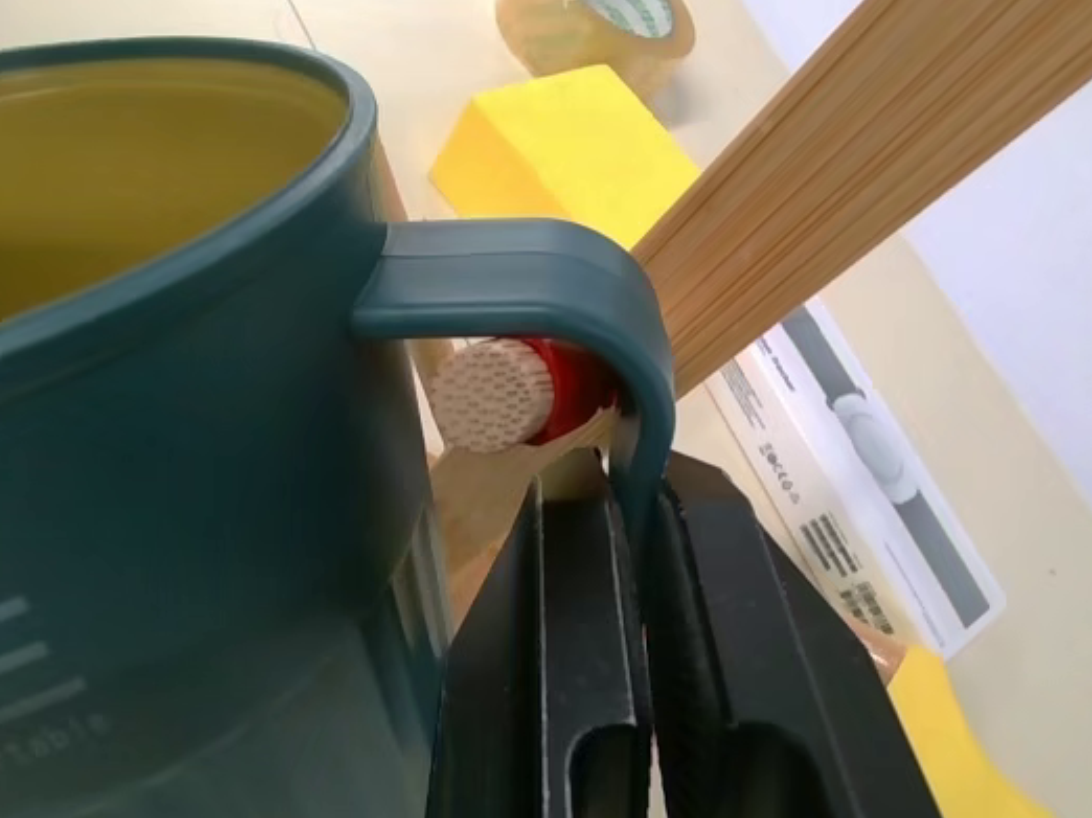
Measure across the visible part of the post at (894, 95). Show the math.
True size ≈ 2.2 cm
Opposite edges: (842, 28), (959, 178)
Apparent size = √((959 − 842)² + (178 − 28)²) = 190 px
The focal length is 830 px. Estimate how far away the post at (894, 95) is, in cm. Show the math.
Distance = focal length × true size / apparent size = 830 × 2.2 / 190 = 9.6 cm
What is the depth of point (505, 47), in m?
0.441
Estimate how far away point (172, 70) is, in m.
0.092
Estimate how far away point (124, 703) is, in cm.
6.8
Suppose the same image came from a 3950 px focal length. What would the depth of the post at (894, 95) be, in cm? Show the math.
Distance = focal length × true size / apparent size = 3950 × 2.2 / 190 = 45.7 cm
